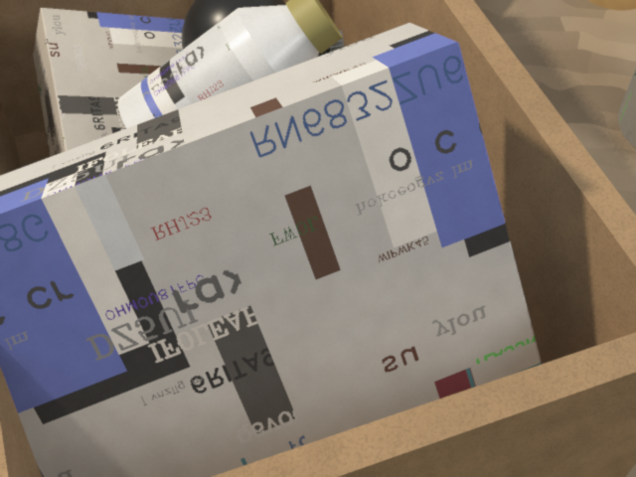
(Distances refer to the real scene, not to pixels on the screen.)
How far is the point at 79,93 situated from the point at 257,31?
12.1 centimetres

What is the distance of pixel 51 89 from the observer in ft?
1.549

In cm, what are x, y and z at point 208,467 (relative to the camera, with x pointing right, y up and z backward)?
(-4.4, -9.2, -34.1)

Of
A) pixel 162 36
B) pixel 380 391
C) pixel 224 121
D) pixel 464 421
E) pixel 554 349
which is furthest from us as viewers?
pixel 162 36

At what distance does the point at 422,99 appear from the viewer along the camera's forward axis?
0.304 meters

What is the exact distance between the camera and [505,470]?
0.328 metres

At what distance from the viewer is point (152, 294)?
31.0cm

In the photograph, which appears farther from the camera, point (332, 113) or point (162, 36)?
point (162, 36)

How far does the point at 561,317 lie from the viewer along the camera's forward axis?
390 mm

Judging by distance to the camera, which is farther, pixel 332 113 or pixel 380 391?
pixel 380 391

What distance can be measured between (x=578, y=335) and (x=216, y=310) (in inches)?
6.55

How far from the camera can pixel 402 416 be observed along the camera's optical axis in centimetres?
28.3

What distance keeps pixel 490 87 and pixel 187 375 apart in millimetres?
191

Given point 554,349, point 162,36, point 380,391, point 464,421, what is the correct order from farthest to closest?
point 162,36 > point 554,349 > point 380,391 > point 464,421

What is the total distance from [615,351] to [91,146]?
0.211 m

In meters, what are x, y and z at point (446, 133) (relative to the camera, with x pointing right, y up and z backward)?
(0.047, 0.038, -0.310)

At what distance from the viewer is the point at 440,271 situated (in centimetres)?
33.0

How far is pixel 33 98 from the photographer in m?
0.573

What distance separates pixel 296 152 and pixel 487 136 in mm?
143

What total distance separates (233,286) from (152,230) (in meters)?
0.037

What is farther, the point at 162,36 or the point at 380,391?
the point at 162,36

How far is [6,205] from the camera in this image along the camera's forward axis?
297 millimetres

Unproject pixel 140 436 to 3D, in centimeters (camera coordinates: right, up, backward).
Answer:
(-6.9, -7.7, -33.0)
